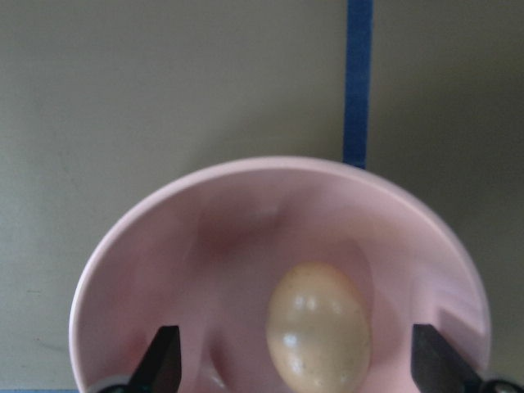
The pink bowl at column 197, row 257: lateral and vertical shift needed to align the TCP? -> left by 4.0 cm, then up by 3.2 cm
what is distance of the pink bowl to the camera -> about 16.0 cm
